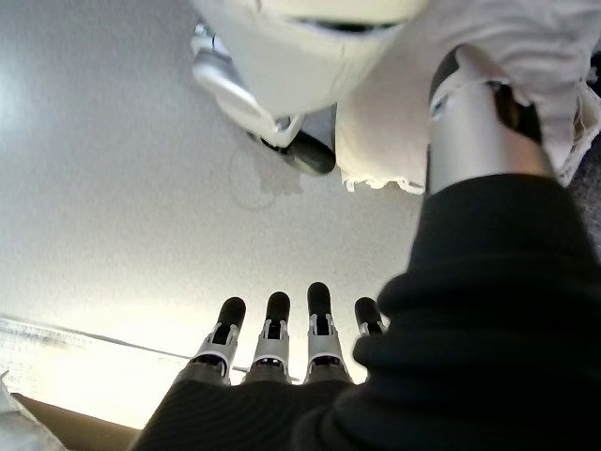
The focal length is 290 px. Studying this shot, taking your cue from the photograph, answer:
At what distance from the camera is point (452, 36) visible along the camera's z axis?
0.267 metres

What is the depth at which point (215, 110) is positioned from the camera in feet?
1.754

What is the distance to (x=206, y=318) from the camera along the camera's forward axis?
25.02 inches

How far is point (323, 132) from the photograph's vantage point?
1.843 feet

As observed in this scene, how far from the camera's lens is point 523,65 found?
0.766 feet

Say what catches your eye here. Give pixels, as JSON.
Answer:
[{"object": "cushion", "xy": [385, 142]}]

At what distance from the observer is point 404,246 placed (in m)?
0.621

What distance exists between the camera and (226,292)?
627 mm

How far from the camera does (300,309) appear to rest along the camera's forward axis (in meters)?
0.641
